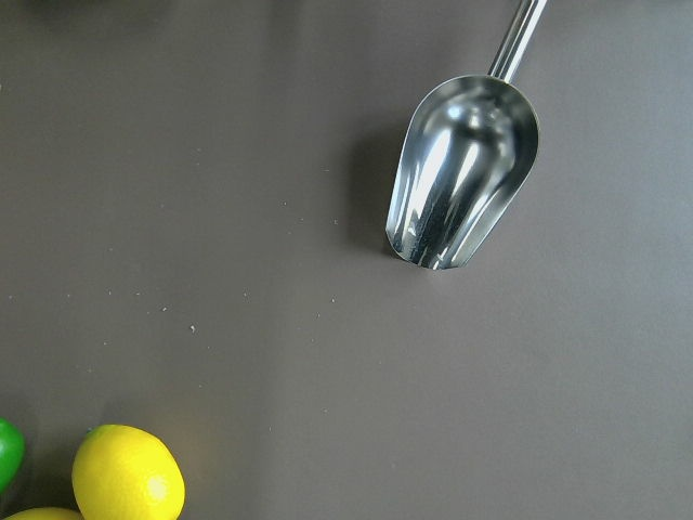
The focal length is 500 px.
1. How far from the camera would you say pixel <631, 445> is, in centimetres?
About 40.3 centimetres
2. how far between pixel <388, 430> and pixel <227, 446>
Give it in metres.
About 0.127 metres
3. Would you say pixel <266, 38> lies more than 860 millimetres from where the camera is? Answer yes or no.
No
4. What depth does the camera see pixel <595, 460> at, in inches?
About 15.8 inches
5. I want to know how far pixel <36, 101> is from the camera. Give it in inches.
About 16.2 inches
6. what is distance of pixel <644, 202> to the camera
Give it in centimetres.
About 41.7 centimetres
